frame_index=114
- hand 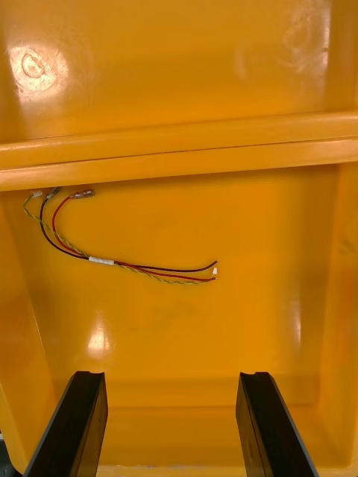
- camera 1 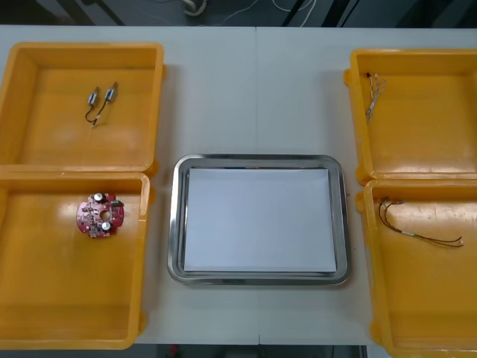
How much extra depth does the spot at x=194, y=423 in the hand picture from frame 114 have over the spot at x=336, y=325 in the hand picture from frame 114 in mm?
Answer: 46 mm.
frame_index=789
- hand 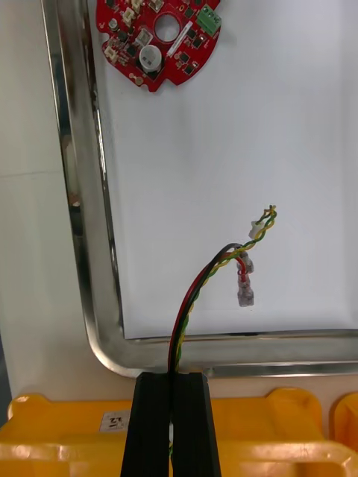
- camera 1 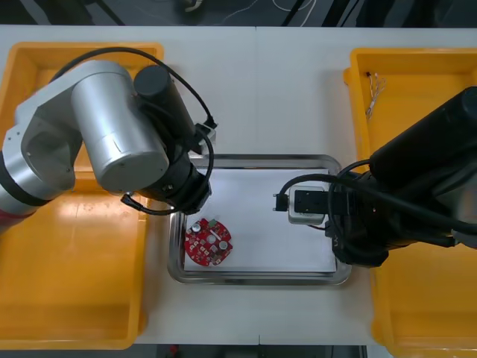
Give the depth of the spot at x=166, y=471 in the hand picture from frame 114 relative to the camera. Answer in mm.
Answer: 278 mm.
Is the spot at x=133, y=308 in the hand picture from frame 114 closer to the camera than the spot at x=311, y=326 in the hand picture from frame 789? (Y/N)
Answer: N.
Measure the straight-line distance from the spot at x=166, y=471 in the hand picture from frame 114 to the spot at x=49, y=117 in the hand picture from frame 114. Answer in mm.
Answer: 341 mm.
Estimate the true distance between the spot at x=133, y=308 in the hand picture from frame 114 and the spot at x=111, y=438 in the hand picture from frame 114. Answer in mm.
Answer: 148 mm.
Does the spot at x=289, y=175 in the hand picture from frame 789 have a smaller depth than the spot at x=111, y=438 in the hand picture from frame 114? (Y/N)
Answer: Y.
